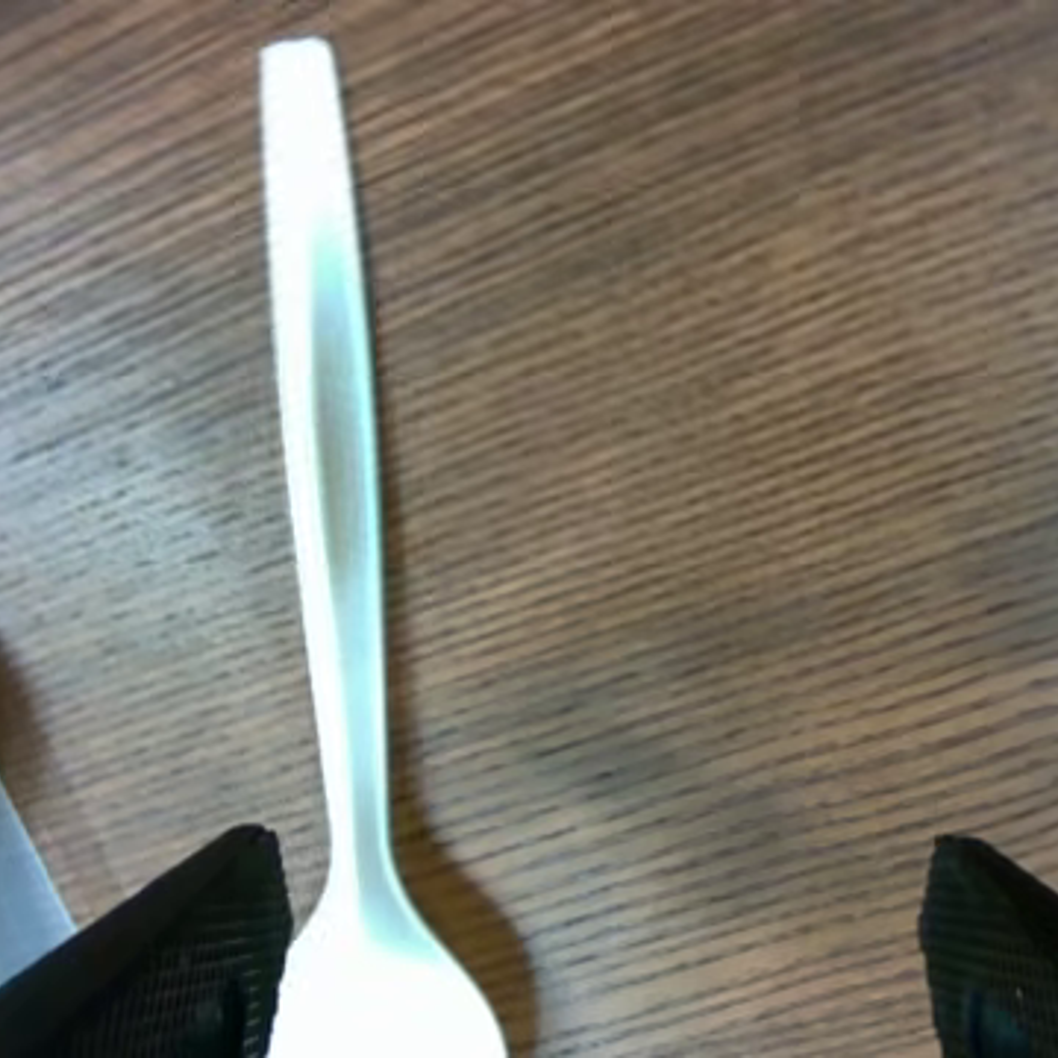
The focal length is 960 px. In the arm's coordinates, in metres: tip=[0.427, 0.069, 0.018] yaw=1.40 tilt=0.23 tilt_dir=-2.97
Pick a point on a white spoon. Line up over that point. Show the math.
White spoon: at (380, 997)
Going straight down, the gripper lands at: (620, 753)
Error right in the image ~ -0.032 m
Error up in the image ~ -0.036 m
Image right, in the arm's axes = (cos(yaw), sin(yaw)) = (cos(1.40), sin(1.40)) = (0.170, 0.985)
Image up, in the arm's axes = (-sin(yaw), cos(yaw)) = (-0.985, 0.170)
Move = error right * image right + error up * image up = -0.032 * (0.170, 0.985) + (-0.036) * (-0.985, 0.170) = (0.030, -0.038) m
New position = tip + move = (0.427, 0.069) + (0.030, -0.038) = (0.457, 0.031) m
Distance to move = sqrt(0.030**2 + (-0.038)**2) = 0.048 m
Lined up to begin with (within 0.02 m)? 0.048 >= 0.02, so no
